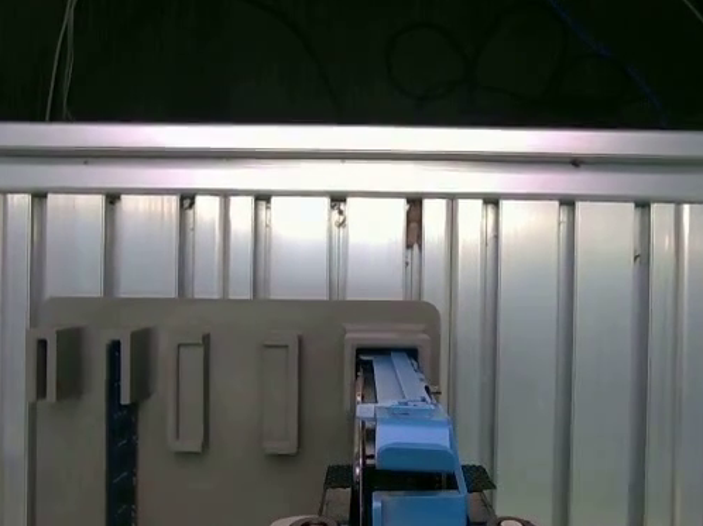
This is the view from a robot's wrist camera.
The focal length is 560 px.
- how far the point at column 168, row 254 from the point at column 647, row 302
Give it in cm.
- 25.4 centimeters
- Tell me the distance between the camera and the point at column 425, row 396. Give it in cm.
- 17.3 centimeters
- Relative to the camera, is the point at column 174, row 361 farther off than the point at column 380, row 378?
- Yes
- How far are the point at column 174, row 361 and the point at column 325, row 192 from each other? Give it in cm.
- 11.5 centimeters
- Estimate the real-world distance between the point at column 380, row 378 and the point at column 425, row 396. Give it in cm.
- 2.9 centimeters
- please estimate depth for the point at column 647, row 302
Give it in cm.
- 29.0 centimeters
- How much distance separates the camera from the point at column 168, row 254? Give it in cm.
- 29.8 centimeters
